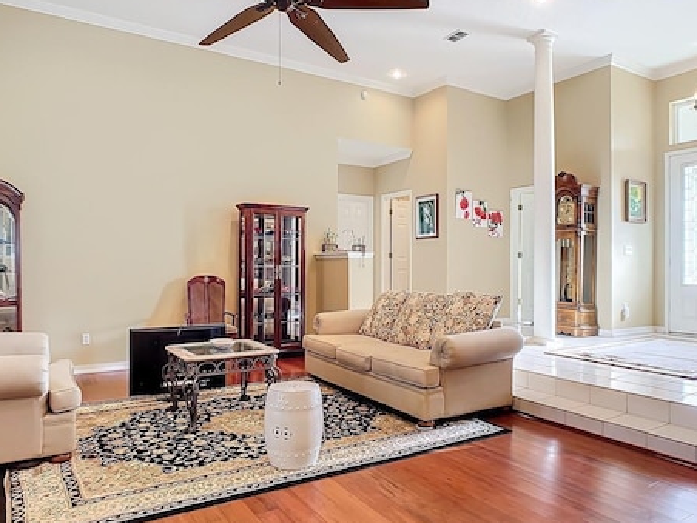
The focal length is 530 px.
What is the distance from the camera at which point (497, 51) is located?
20.6 feet

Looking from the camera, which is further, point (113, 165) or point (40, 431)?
point (113, 165)

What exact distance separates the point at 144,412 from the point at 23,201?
8.71 feet

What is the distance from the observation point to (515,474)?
8.99 feet

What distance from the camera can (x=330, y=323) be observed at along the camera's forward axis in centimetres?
493

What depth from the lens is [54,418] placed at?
9.60 ft

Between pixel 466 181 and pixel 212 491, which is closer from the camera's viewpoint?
pixel 212 491

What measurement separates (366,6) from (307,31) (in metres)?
0.53

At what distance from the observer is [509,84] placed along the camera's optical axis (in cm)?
733

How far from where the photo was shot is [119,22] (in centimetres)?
570

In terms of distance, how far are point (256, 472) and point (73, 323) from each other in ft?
11.5

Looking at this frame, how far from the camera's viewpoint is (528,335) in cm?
669

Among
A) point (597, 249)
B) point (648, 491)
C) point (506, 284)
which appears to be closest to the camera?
point (648, 491)

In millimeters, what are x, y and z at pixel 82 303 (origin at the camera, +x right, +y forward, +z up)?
(-2646, 5469, -423)

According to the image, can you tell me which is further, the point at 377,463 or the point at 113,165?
the point at 113,165

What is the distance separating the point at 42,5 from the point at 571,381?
5.90 metres

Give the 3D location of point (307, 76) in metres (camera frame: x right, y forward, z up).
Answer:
(-0.50, 6.84, 2.36)

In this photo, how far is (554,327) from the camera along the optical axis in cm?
575

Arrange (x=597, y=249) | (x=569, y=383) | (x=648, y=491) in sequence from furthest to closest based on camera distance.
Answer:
(x=597, y=249) → (x=569, y=383) → (x=648, y=491)

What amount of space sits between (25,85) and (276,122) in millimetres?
2557

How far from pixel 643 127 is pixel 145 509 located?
696 cm

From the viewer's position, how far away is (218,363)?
11.8ft

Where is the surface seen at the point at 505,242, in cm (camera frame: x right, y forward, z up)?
(233, 766, 27)
